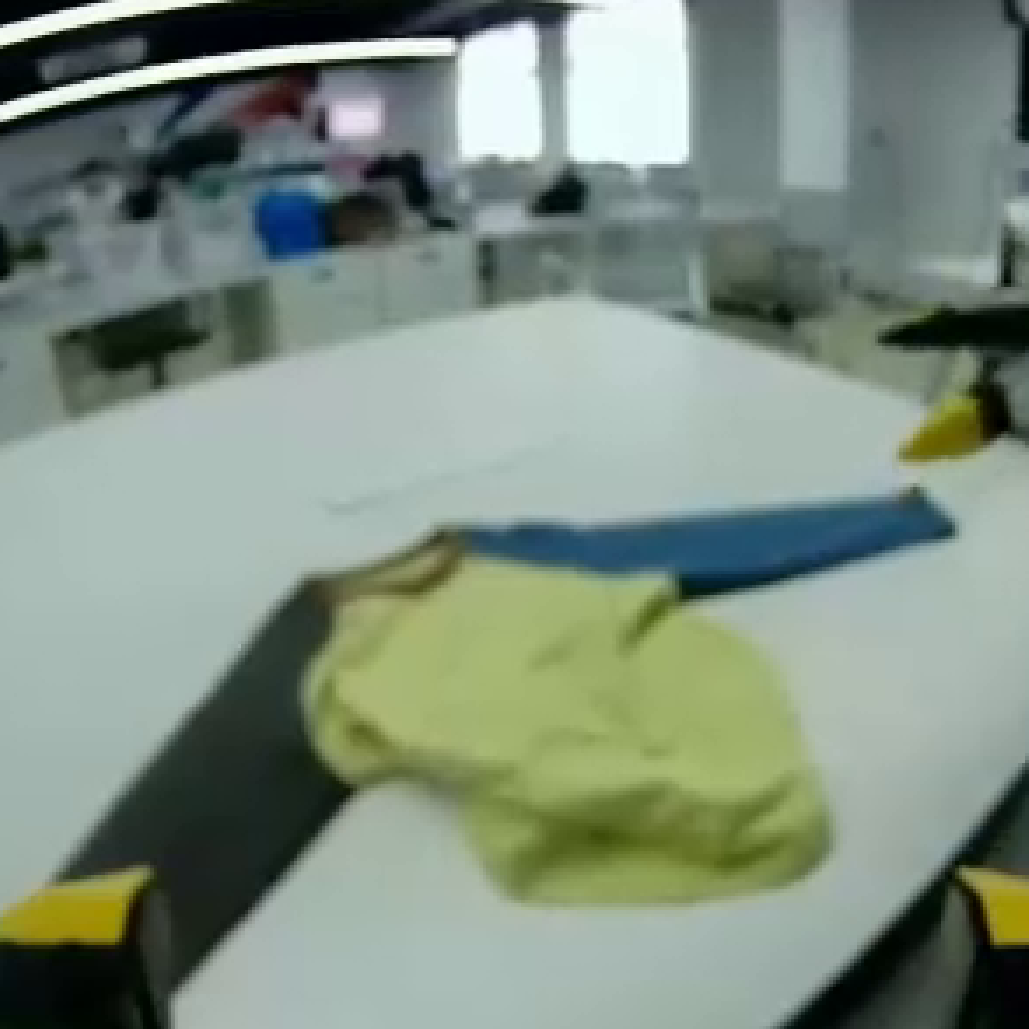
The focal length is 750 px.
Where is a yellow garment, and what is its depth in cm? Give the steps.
Location: (617, 750)
Edges: (313, 729), (796, 729)
Apparent size = 796 - 313 = 483 px
True size ~ 28.6 cm
Distance from the camera = focal length * true size / apparent size = 750 * 28.6 / 483 = 44.4 cm
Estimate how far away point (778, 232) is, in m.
3.309
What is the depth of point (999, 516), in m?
0.654
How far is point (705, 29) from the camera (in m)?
3.632
